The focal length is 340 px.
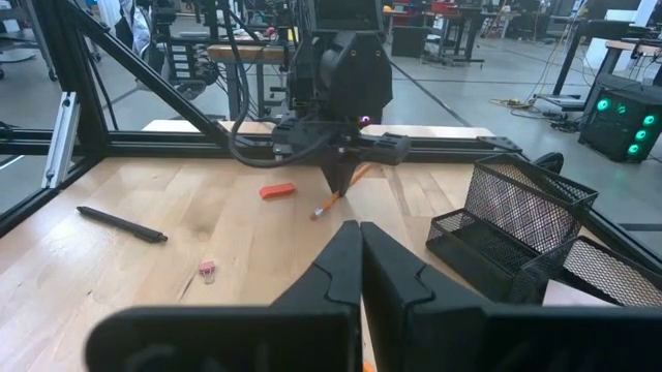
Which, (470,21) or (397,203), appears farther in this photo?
(470,21)

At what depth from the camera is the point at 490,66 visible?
5.033 metres

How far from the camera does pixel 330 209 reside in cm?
45.4

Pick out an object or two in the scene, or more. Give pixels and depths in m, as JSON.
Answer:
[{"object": "pencil", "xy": [328, 205], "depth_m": 0.458}]

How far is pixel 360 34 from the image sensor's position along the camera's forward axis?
310mm

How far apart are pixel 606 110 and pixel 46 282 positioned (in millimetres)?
3889

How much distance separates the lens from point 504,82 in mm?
4518

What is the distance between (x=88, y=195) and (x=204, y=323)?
534 mm

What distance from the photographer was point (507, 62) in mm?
5139

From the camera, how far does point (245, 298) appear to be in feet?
1.037

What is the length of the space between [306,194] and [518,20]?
20.306ft

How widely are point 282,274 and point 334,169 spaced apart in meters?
0.159

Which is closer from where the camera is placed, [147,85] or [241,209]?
[241,209]

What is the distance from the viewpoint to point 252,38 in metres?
1.841

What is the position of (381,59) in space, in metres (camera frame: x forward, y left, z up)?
(0.321, -0.049, 0.120)

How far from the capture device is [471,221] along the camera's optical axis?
388mm

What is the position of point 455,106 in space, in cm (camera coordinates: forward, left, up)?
(385.3, -143.8, 90.1)

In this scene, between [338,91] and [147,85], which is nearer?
[338,91]
